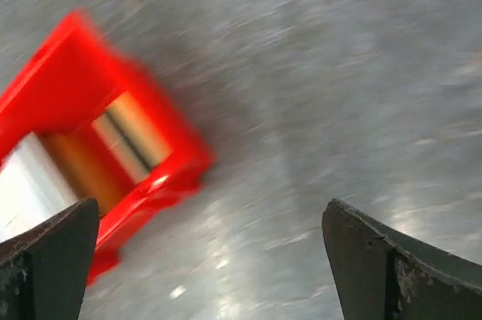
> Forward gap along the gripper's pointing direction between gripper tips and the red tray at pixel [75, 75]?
Roughly 5.3 in.
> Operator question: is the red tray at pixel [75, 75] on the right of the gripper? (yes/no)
No.
